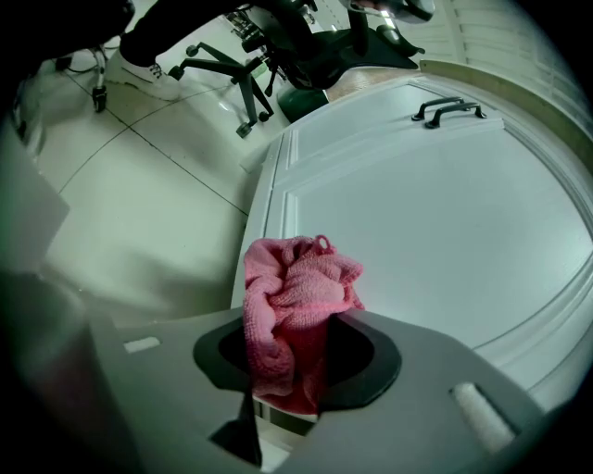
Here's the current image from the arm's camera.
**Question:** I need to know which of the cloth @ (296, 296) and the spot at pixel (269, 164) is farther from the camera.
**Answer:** The spot at pixel (269, 164).

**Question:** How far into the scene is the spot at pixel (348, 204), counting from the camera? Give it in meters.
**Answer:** 0.139 m.

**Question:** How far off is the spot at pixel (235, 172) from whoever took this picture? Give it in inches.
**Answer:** 18.1 in.

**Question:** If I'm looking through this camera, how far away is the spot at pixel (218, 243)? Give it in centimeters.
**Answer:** 33.2 cm.

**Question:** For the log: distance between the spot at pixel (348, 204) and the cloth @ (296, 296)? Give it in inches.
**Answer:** 4.2 in.

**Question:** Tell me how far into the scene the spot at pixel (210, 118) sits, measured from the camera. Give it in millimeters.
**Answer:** 404 mm.

